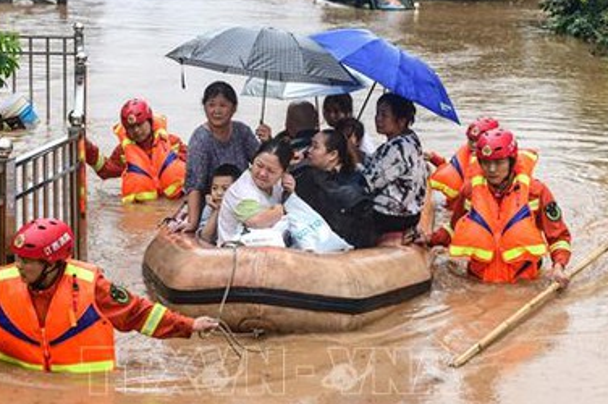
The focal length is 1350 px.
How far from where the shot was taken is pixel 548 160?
1432 cm

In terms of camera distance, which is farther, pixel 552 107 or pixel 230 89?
pixel 552 107

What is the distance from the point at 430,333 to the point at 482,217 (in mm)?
1235

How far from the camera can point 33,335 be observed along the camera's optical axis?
6955 millimetres

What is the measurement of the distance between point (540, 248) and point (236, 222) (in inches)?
86.9

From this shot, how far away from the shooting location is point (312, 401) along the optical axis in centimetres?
705

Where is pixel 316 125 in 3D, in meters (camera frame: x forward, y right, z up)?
(10.61, 0.10, 0.60)

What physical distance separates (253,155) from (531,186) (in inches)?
78.4

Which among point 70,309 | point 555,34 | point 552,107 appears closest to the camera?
point 70,309

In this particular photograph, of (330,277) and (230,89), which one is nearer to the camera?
(330,277)

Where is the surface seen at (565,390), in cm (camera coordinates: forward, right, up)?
(748, 143, -103)

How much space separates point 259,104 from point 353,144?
7.53 m

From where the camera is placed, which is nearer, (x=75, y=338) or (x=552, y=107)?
(x=75, y=338)

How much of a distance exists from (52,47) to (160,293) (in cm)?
1430

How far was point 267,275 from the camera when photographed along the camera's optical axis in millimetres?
7965

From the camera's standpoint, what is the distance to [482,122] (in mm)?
9803

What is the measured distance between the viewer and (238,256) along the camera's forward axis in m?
8.04

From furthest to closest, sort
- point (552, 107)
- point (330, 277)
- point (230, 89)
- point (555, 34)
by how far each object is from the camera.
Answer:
1. point (555, 34)
2. point (552, 107)
3. point (230, 89)
4. point (330, 277)

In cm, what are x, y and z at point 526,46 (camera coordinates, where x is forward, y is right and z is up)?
(2566, 422, 296)

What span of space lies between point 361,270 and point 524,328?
1133 mm

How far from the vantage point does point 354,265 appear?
8376 millimetres

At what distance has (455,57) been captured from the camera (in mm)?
23525

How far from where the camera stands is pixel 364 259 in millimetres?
8525
